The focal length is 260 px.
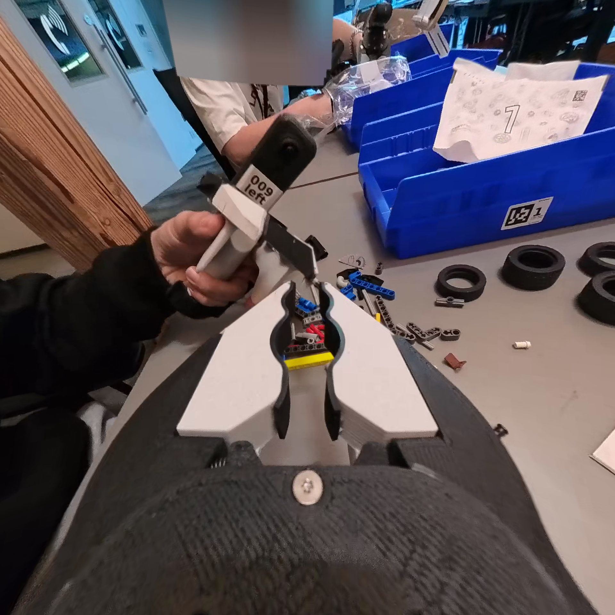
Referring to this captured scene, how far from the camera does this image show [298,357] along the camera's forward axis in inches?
10.23

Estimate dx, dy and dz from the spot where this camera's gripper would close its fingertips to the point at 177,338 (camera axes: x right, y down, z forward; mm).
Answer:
(-163, 53, 170)

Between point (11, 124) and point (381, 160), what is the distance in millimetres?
673

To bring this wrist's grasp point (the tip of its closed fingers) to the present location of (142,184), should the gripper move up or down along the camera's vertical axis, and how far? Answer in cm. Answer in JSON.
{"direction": "up", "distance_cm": 153.0}

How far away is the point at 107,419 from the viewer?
0.361 m

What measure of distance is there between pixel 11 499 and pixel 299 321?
0.276 m

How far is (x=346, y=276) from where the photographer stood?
32.0 cm

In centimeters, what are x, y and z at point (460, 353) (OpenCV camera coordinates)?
(13.1, 4.0, 22.2)

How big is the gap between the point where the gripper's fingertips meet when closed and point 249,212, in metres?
0.050

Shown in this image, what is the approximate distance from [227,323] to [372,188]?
266mm

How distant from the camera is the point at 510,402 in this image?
18.8cm

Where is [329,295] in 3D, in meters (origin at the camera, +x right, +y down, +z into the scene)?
(0.010, -0.005, 0.117)

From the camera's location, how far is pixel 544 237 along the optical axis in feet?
0.943

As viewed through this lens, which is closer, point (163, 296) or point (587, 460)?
point (587, 460)

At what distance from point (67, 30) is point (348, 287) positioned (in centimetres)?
432.3

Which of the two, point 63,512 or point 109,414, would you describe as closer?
point 63,512

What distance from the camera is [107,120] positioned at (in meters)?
2.859

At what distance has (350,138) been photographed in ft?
1.900

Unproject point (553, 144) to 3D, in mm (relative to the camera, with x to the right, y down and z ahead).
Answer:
(207, -137, 218)

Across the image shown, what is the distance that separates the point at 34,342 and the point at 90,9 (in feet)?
15.117

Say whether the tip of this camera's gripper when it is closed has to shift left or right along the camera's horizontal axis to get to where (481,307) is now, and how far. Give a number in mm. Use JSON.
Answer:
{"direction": "right", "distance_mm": 167}

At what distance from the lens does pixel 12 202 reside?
56.4cm

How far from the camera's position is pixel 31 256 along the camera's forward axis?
291.2cm

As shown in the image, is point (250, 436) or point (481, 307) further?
point (481, 307)

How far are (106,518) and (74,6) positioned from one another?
4.677m

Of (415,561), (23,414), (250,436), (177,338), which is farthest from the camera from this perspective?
(23,414)

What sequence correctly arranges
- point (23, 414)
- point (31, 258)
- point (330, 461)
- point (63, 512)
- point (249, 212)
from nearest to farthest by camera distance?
point (249, 212) → point (330, 461) → point (63, 512) → point (23, 414) → point (31, 258)
